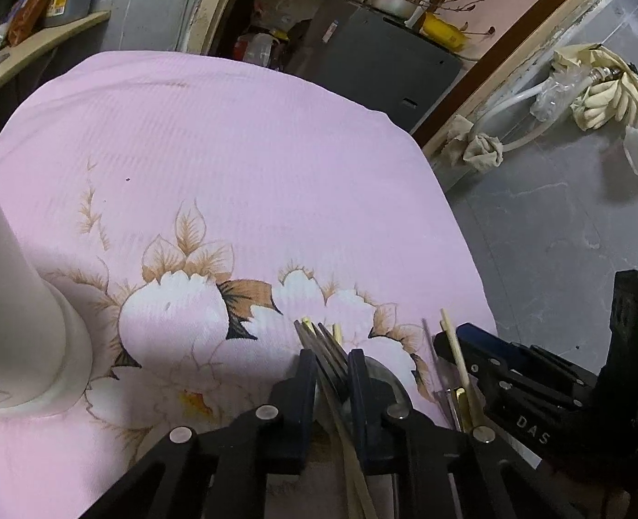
(1) So how far away from us is the fork @ column 328, row 347 in this picture? Use centimetres. A rough figure will do.
Solution: 14 cm.
(2) Which would the camera see as farther away: the spot at column 496, row 321 or the spot at column 113, row 179?
Solution: The spot at column 496, row 321.
(3) What's the distance from my viewpoint to the spot at column 212, row 220? Use centimetres. A rough figure will do.
Solution: 15 cm.
(4) Which is the closer of the two, the spot at column 286, row 369 or the spot at column 364, row 73?
Solution: The spot at column 286, row 369.
